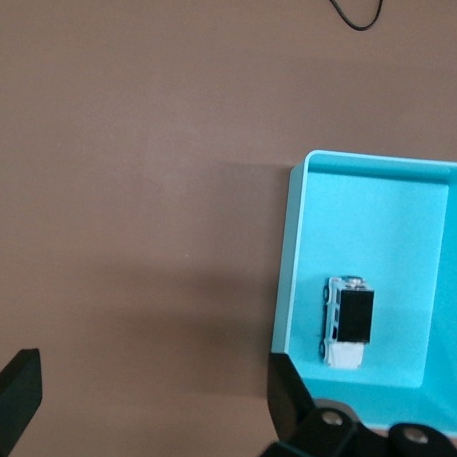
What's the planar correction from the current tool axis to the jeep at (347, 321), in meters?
You'd move 0.225 meters to the right and 0.107 meters down.
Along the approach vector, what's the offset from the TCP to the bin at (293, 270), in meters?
That'd be 0.283 meters.
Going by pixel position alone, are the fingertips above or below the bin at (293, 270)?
The fingertips appear below the bin at (293, 270) in the photo.
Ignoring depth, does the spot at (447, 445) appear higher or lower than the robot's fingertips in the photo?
In the photo, the spot at (447, 445) appears lower than the robot's fingertips.
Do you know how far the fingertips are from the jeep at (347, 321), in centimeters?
roughly 40.6 centimeters
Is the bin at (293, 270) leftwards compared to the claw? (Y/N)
N
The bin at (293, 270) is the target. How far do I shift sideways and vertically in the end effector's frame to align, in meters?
To line the gripper up with the bin at (293, 270) in its own frame, it should move 0.141 meters to the right and 0.030 meters down.
